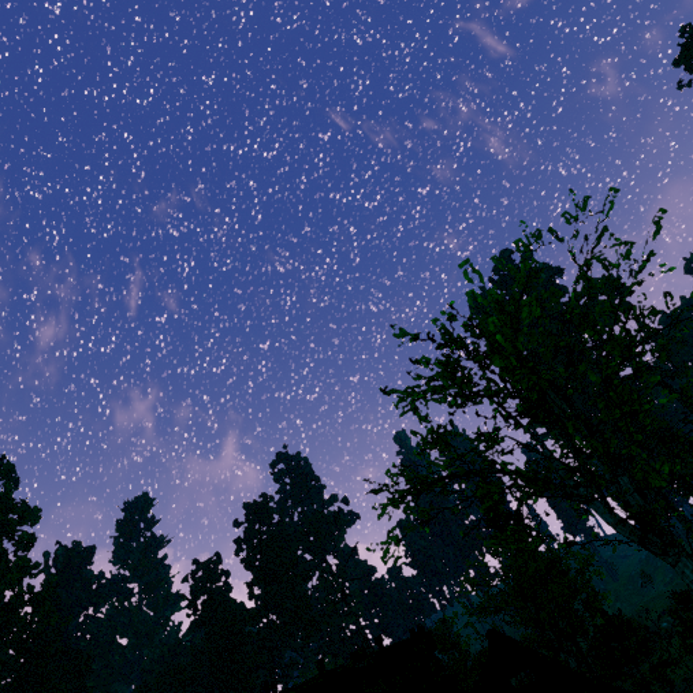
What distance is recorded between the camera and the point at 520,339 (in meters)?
18.8

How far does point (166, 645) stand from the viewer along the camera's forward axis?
77655 mm

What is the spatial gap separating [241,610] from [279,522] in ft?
46.2

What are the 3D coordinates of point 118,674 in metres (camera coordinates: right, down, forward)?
(-41.41, 60.09, 79.06)

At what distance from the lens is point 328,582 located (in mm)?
65853

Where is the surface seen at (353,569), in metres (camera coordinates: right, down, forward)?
(1.43, 39.74, 75.45)

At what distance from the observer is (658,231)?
1226 cm

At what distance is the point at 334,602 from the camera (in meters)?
63.1

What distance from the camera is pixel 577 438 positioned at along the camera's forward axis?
11.3 m

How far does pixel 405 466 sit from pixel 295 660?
73.4m

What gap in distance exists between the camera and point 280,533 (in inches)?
2783

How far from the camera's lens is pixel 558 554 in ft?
95.7

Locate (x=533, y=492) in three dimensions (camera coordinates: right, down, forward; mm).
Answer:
(5044, 3933, 11190)

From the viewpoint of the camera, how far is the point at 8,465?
6564 cm
